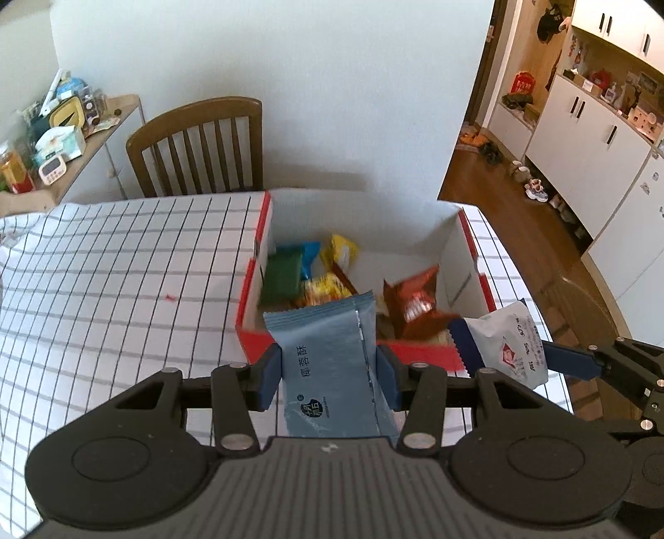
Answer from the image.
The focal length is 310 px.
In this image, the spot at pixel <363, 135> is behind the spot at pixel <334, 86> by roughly 17.5 centimeters.
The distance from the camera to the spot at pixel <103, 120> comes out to 74.5 centimeters.
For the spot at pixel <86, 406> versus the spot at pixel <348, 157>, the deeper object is the spot at pixel <348, 157>.
